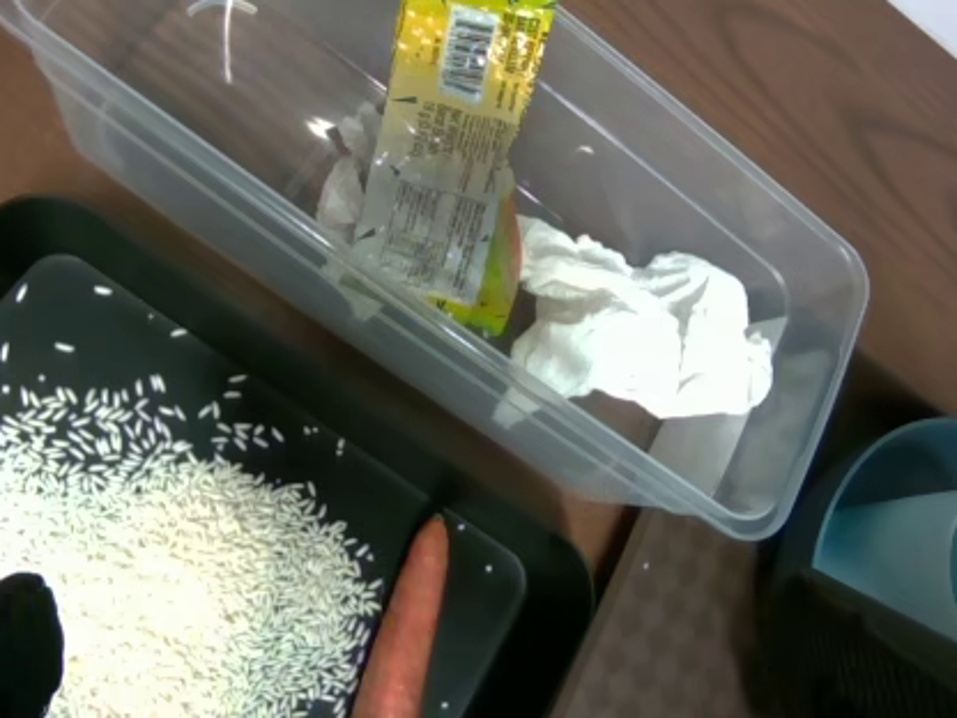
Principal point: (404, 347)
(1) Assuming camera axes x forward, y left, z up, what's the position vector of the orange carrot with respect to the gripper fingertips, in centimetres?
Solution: [18.8, 0.6, -9.6]
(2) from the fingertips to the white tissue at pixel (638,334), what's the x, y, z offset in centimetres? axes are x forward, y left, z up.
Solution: [21.2, -9.6, 3.9]
